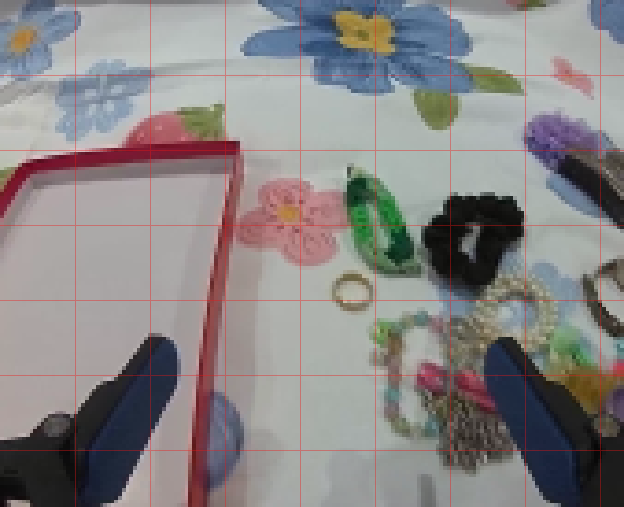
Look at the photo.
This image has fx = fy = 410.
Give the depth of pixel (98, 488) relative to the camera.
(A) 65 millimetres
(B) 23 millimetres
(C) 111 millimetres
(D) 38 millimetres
A
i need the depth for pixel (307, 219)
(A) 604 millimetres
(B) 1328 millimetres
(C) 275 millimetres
C
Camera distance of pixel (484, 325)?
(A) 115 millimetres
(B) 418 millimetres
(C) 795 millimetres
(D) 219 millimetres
D
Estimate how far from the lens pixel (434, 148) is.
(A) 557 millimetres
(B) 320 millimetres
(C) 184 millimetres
B
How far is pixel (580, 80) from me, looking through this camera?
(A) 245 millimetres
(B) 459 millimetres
B
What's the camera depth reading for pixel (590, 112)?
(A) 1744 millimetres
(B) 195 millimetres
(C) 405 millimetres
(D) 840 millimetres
C
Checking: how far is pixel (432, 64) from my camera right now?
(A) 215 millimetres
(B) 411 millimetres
B
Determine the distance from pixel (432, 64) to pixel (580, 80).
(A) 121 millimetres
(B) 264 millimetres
B
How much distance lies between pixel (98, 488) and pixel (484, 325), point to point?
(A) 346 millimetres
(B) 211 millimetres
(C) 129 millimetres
B
